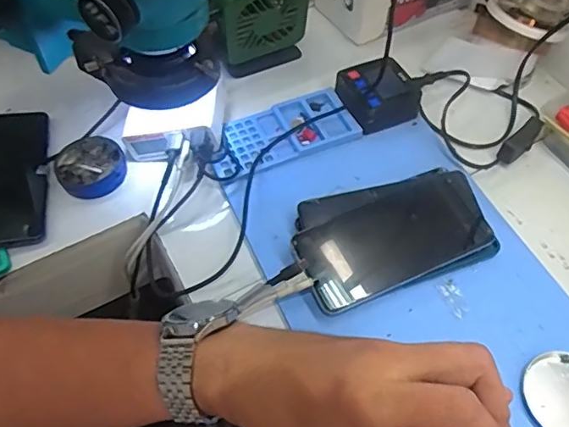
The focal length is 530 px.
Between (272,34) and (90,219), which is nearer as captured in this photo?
(90,219)

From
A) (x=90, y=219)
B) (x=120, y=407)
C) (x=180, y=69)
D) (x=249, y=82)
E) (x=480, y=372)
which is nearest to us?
(x=480, y=372)

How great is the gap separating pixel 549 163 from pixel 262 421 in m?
0.398

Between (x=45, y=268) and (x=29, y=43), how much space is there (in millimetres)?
193

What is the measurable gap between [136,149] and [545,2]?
43.0cm

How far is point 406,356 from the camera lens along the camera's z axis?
261mm

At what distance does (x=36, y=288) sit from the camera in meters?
0.484

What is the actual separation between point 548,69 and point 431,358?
454 mm

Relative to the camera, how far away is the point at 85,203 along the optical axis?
1.607ft

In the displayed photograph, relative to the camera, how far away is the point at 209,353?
30.1 centimetres

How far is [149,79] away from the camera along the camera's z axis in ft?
1.398

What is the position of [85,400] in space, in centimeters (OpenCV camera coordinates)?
(-11.5, 10.8, 30.7)

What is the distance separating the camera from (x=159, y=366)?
0.305m

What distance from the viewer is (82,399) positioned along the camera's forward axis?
30.7cm

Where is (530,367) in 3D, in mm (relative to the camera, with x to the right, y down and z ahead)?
(186, 116, 394)

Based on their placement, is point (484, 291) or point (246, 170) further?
point (246, 170)

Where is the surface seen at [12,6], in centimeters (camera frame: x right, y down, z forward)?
(-20.8, -15.8, 40.4)

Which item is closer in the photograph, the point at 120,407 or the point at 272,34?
the point at 120,407

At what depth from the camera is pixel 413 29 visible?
64.1 cm

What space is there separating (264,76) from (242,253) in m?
0.243

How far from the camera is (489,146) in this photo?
1.719 feet

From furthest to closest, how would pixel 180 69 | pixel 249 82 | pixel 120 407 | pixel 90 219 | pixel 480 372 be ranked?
pixel 249 82, pixel 90 219, pixel 180 69, pixel 120 407, pixel 480 372

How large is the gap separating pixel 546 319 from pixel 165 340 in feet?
0.986
